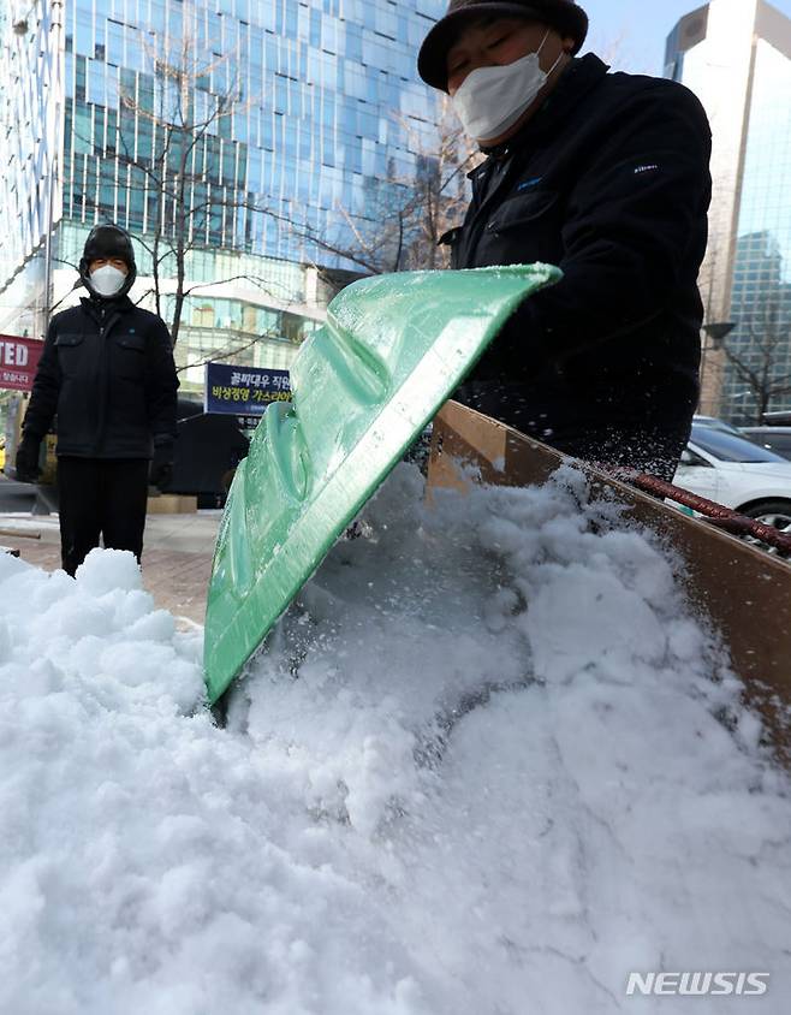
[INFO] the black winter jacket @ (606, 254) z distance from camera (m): 1.50
